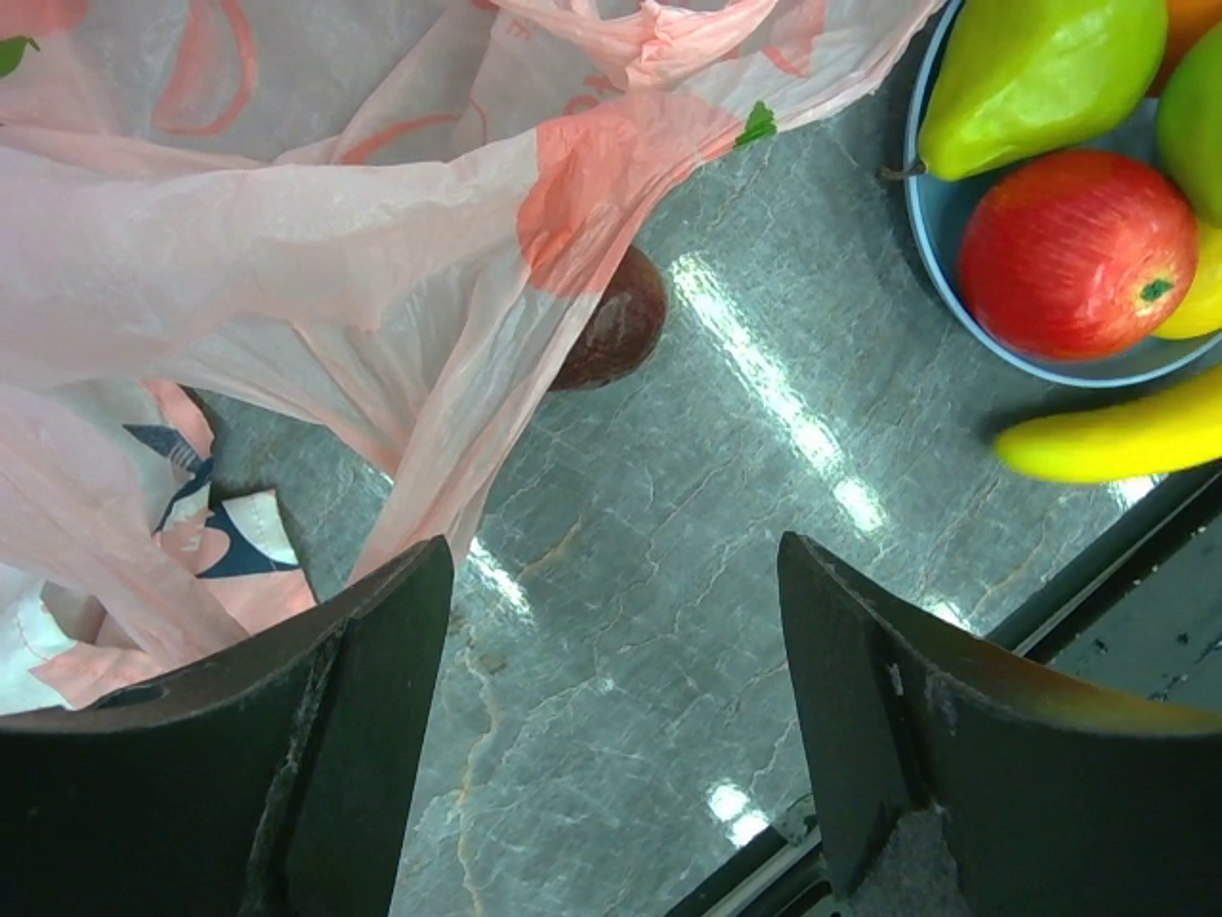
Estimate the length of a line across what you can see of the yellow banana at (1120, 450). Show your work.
True size ≈ 3.1 cm
Opposite edges: (1108, 408), (1128, 476)
Apparent size = √((1128 - 1108)² + (476 - 408)²) = 71 px
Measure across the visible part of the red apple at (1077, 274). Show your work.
True size ≈ 7.7 cm
Opposite edges: (1077, 149), (1077, 358)
Apparent size = 358 - 149 = 209 px
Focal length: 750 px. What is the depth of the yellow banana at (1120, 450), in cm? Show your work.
Distance from the camera = focal length · true size / apparent size = 750 · 3.1 / 71 = 32.7 cm
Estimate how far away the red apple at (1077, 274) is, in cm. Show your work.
Distance from the camera = focal length · true size / apparent size = 750 · 7.7 / 209 = 27.6 cm
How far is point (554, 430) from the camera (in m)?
0.32
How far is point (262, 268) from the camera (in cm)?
14.7
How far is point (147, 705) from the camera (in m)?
0.07
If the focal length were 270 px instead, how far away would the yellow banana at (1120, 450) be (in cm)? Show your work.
Distance from the camera = focal length · true size / apparent size = 270 · 3.1 / 71 = 11.8 cm
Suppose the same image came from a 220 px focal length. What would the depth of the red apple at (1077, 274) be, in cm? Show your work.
Distance from the camera = focal length · true size / apparent size = 220 · 7.7 / 209 = 8.1 cm
